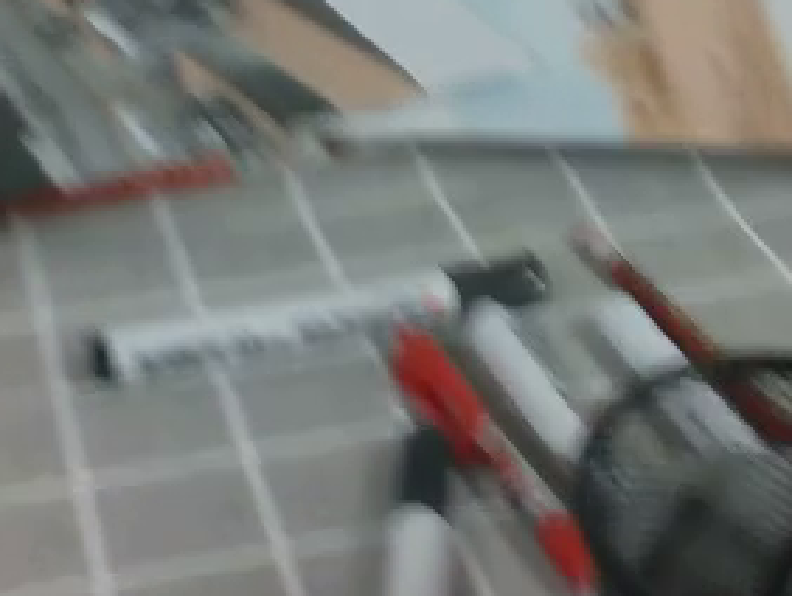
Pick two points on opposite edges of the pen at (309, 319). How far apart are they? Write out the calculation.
Physical size ≈ 14.5 cm
Opposite edges: (92, 359), (545, 277)
Size in pixels = √((545 - 92)² + (359 - 277)²) = 460 px
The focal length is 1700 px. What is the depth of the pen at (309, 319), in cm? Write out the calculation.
Depth = focal length × physical size / size in pixels = 1700 × 14.5 / 460 = 53.6 cm
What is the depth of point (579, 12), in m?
0.675
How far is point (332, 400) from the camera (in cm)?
50.8
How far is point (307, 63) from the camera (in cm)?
63.1
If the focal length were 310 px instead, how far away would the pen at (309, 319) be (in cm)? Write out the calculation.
Depth = focal length × physical size / size in pixels = 310 × 14.5 / 460 = 9.8 cm
